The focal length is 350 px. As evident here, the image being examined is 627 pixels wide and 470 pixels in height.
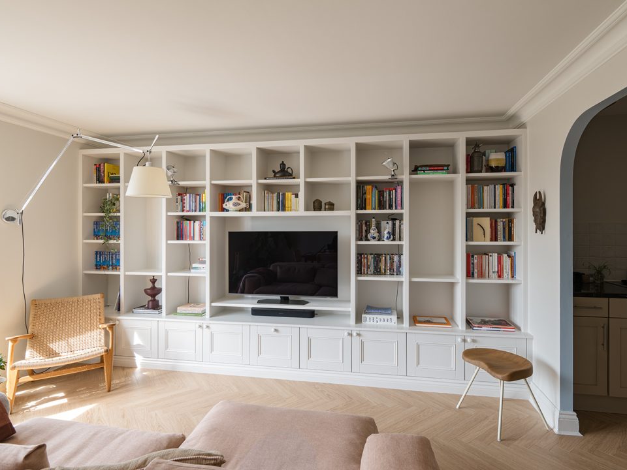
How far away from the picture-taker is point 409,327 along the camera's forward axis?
10.6 ft

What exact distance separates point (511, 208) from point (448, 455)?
2110 mm

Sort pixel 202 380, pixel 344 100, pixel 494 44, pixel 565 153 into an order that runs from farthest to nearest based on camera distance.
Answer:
pixel 202 380
pixel 344 100
pixel 565 153
pixel 494 44

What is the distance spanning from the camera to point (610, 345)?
263cm

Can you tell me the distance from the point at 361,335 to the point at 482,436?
1218 millimetres

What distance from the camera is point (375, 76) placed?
96.5 inches

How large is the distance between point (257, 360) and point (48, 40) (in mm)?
2906

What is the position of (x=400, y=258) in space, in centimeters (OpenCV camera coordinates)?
(85, 23, 342)

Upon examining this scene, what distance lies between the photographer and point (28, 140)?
344 centimetres

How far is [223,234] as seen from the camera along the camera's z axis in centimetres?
397

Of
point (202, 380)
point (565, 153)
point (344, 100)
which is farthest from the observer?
point (202, 380)

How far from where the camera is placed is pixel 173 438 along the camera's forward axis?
169 centimetres

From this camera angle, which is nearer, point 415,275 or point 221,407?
point 221,407

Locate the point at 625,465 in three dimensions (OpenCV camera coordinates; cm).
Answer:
(191, 141, 209)

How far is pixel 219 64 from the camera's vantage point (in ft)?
7.52

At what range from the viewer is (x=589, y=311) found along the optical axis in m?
2.66

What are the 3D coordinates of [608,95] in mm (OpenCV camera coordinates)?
(1690, -799, 1960)

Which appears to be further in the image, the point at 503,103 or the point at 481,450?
the point at 503,103

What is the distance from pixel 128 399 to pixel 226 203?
194cm

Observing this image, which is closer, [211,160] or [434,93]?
[434,93]

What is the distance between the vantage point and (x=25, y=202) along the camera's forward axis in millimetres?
3167

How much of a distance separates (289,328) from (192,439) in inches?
68.5

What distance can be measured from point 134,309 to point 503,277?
377cm
